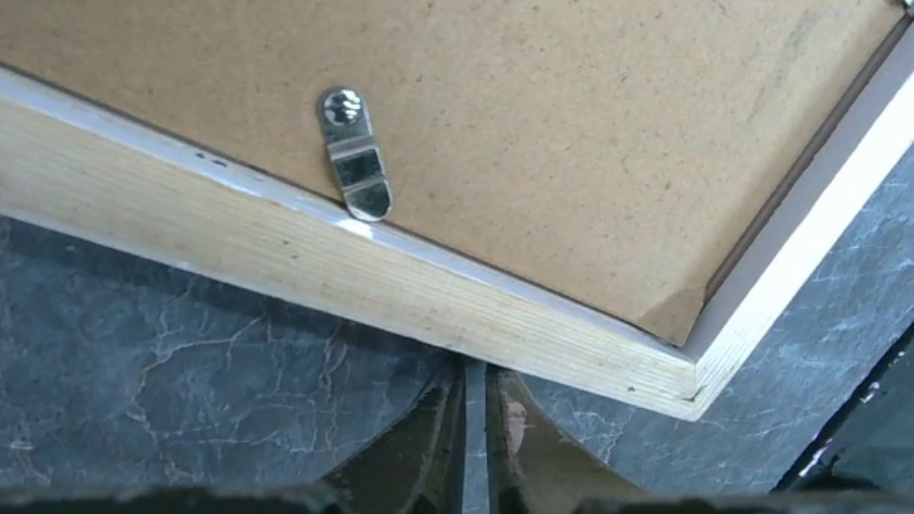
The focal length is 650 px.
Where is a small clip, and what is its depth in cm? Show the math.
Pixel: (353, 166)
Opposite edges: (335, 89), (373, 221)
Apparent size = √((373 − 335)² + (221 − 89)²) = 137 px
Actual size ≈ 2.4 cm
Distance = focal length × actual size / apparent size = 650 × 2.4 / 137 = 11.4 cm
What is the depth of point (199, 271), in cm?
11.2
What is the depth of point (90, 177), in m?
0.098
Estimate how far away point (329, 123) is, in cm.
11.3
